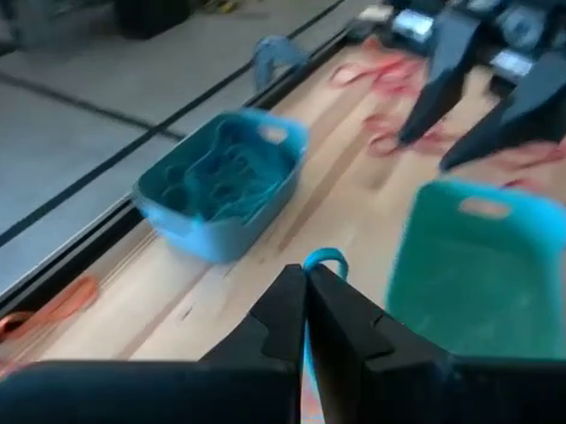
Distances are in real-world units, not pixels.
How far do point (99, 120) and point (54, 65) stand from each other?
106.5cm

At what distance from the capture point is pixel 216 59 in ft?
9.054

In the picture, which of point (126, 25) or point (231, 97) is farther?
point (126, 25)

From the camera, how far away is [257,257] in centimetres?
33.2

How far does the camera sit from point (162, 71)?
8.746ft

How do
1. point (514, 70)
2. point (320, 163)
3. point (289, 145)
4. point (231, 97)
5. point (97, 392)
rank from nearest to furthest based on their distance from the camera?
point (97, 392), point (514, 70), point (289, 145), point (320, 163), point (231, 97)

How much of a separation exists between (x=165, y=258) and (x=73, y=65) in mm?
3114

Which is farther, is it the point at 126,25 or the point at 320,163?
the point at 126,25

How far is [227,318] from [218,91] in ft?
7.514

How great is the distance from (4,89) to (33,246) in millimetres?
1738

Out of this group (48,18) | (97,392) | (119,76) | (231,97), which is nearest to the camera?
(97,392)

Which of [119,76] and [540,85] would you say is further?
[119,76]

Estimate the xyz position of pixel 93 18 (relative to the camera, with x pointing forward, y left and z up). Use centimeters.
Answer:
(340.7, 169.1, 172.3)

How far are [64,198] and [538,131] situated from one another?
1.906m

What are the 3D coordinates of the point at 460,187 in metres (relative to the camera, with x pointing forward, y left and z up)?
(0.296, -0.134, 0.018)

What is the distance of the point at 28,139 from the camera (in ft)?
6.994

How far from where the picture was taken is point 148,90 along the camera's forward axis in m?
2.469

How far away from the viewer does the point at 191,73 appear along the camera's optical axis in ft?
8.548

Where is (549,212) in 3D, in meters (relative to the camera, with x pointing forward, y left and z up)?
(0.273, -0.185, 0.000)

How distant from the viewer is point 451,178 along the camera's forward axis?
39.3 centimetres

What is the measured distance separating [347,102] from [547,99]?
32.5 cm

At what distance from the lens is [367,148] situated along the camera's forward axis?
437 mm

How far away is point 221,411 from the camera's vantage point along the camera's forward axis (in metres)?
0.036
